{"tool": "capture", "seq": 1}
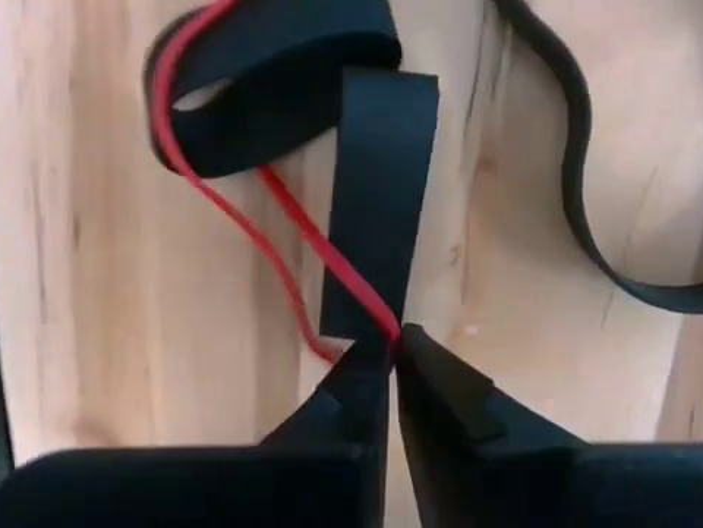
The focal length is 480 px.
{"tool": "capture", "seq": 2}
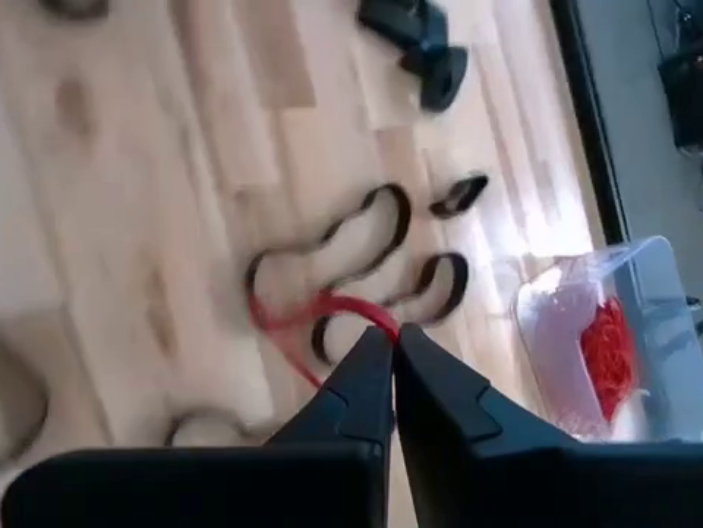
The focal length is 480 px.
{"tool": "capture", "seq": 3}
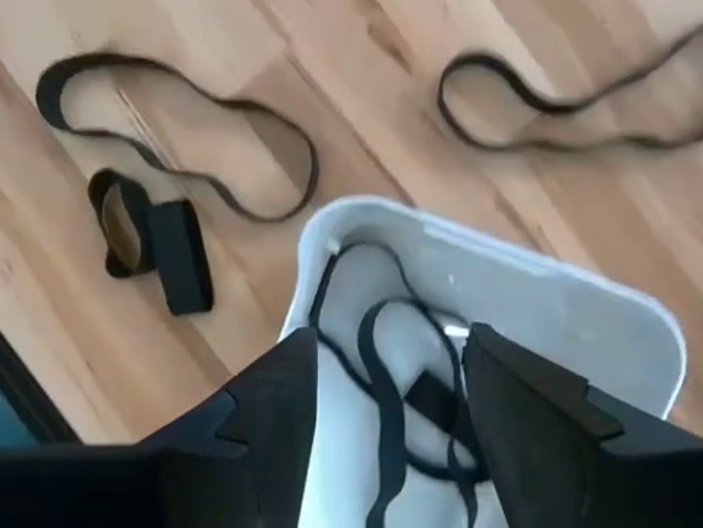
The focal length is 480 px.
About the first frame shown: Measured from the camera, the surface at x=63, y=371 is 139 mm away.
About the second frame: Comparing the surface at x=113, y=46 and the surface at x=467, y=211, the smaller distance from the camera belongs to the surface at x=113, y=46.
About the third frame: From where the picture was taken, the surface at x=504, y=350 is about 89 mm away.
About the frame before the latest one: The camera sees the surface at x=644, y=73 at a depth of 2363 mm.
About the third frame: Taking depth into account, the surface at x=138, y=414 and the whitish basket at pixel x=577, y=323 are 239 mm apart.
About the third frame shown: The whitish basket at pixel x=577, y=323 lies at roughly 238 mm from the camera.
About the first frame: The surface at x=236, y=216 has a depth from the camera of 113 mm.
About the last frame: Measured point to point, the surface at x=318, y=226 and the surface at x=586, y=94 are 155 mm apart.
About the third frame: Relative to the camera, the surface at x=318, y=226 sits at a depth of 173 mm.
